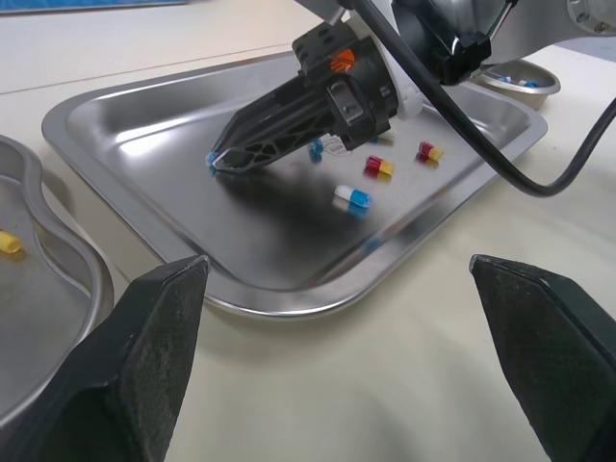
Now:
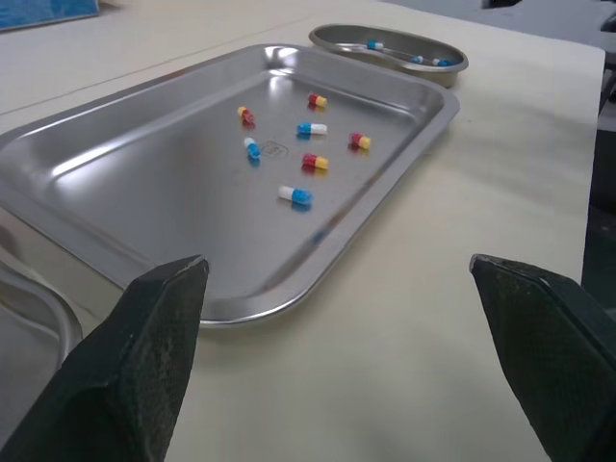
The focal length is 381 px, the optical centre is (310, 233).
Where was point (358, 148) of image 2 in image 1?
[427, 159]
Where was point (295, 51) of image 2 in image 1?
hidden
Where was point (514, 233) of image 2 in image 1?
[598, 276]
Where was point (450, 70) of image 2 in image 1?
[538, 92]
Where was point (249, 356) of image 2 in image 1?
[279, 356]
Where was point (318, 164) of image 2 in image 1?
[382, 168]
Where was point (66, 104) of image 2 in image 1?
[144, 78]
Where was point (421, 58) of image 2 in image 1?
[508, 78]
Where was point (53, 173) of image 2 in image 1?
[118, 139]
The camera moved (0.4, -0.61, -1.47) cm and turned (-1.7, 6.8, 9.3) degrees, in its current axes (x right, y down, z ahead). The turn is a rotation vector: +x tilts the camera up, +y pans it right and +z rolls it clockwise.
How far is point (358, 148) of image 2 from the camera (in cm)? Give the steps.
In image 1: (427, 159)
Lens distortion: small
With the camera's turn undone = (427, 159) rotated by (1.7, -6.8, -9.3) degrees = (366, 135)
Shift in y = 135 - 148 = -13 px
Pixels from centre = 135 - 233 = -98 px
Depth = (focal length * move down - pixels from centre * move ahead) / shift = (381 * (-0.61) - (-98) * (-1.47)) / (-13) = (-232.41 - 144.06) / (-13) = -376.47 / (-13) = 29.0 cm
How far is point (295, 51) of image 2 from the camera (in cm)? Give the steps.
In image 1: hidden, so can't triangulate
Depth ~ 37.6 cm
